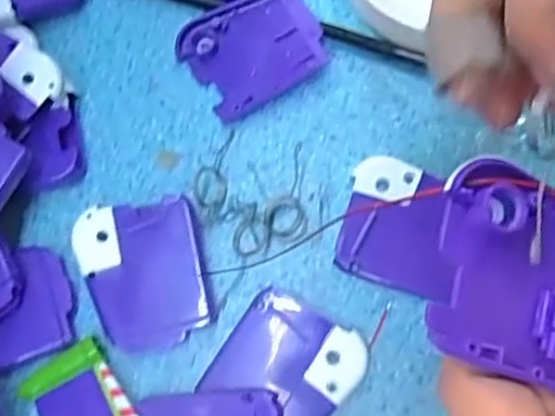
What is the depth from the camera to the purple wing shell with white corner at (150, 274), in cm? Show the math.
Opposite edges: (126, 204), (159, 350)
Actual size across the view: about 6.2 cm
Size in pixels = sqrt((159 - 126)^2 + (350 - 204)^2) = 150 px
Focal length: about 660 px
Distance = focal length * actual size / size in pixels = 660 * 6.2 / 150 = 27.3 cm
